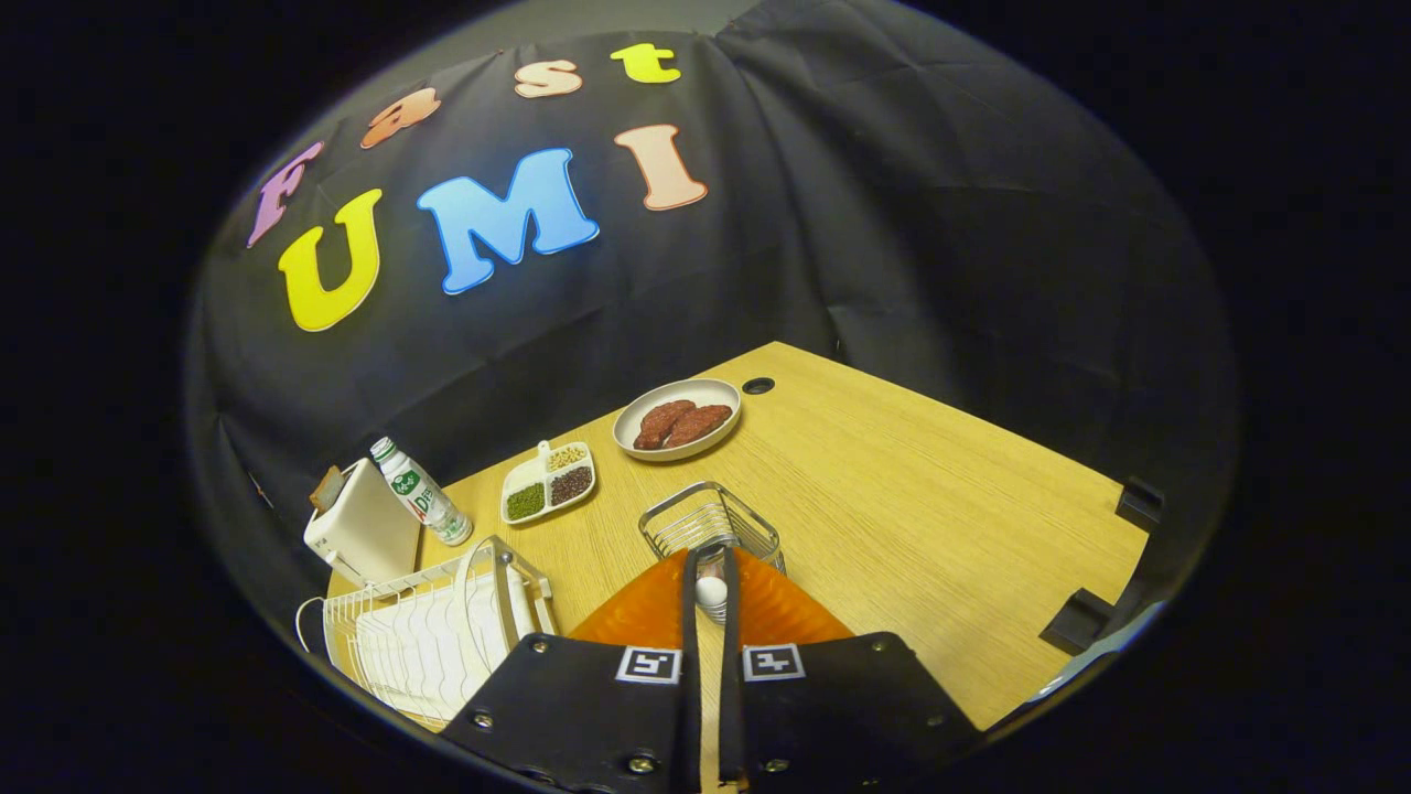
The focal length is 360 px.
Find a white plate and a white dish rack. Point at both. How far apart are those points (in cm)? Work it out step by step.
White plate: at (702, 389), depth ~ 55.8 cm
White dish rack: at (477, 610), depth ~ 26.0 cm
Difference in the image plane ~ 36.2 cm
Depth difference = 55.8 - 26.0 = 29.8 cm
Total distance = sqrt(difference in the image plane**2 + depth difference**2) = sqrt(36.2**2 + 29.8**2) = 46.9 cm
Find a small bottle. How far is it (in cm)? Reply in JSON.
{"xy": [413, 486], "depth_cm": 31.6}
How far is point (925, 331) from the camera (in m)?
0.703
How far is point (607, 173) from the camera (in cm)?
61.1
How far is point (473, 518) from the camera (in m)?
0.424
